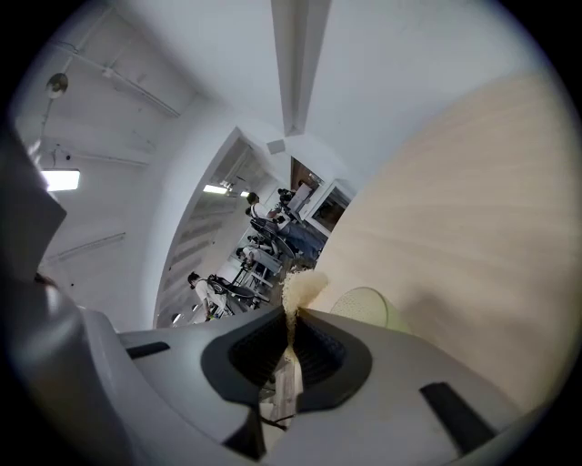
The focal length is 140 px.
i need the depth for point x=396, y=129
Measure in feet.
1.8 feet
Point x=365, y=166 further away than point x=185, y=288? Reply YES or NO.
NO
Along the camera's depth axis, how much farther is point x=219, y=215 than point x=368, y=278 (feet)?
15.3 feet
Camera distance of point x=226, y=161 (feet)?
10.4 feet
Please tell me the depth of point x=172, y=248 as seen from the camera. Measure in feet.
6.6 feet
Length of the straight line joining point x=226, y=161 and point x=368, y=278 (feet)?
13.3 feet
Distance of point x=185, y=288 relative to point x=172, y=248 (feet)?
14.4 feet
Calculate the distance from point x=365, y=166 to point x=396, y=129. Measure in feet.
1.9 feet
